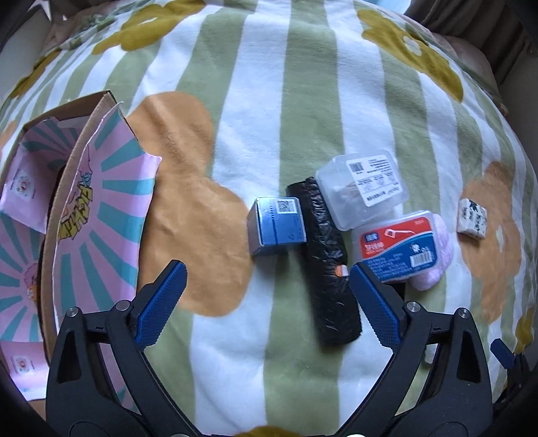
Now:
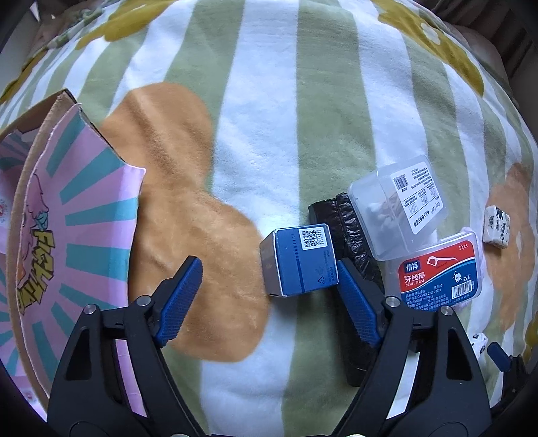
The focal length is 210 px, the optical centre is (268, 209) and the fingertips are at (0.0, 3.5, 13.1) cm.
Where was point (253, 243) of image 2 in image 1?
[241, 215]
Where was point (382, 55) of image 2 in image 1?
[358, 69]
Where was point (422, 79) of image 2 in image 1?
[394, 88]
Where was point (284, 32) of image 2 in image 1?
[274, 52]
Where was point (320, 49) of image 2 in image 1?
[304, 65]
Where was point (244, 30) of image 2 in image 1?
[242, 49]
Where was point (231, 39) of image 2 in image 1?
[231, 57]
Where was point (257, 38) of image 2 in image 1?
[253, 56]
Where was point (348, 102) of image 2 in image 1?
[323, 110]
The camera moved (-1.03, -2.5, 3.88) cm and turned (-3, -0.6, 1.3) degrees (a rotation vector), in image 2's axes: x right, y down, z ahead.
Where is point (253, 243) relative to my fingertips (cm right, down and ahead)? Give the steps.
Match in image 1: (241, 215)
Lens distortion: small
Without the rotation = (241, 215) rotated by (3, 0.6, -1.3) degrees = (243, 205)
Parallax in y = 205 - 243 = -38 px
Pixels from centre = 205 - 209 = -4 px
Depth = (focal length · move down - pixels from centre · move ahead) / parallax = (210 · (-2.5) - (-4) · 3.88) / (-38) = (-525 - (-15.52)) / (-38) = -509.48 / (-38) = 13.4 cm
Right of the camera = (x - centre x) · depth / focal length = (253 - 268) · 13.4 / 210 = -1.0 cm
Down from the camera = (y - centre y) · depth / focal length = (243 - 209) · 13.4 / 210 = 2.2 cm
From the fingertips = (right, down, depth) - fingertips = (-1.0, 2.2, 13.4) - (0.0, 3.5, 13.1) = (-1.0, -1.3, 0.3) cm
Between the fingers? maybe
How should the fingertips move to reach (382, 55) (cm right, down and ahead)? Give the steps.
Match in image 1: (358, 69)
Lens distortion: too large to triangulate
Depth by eye ≈ 15.8 cm
Right of the camera ≈ 12.7 cm
Down from the camera ≈ -17.1 cm
From the fingertips = (right, down, depth) - fingertips = (12.7, -17.1, 15.8) - (0.0, 3.5, 13.1) = (12.7, -20.6, 2.7) cm
Between the fingers? no
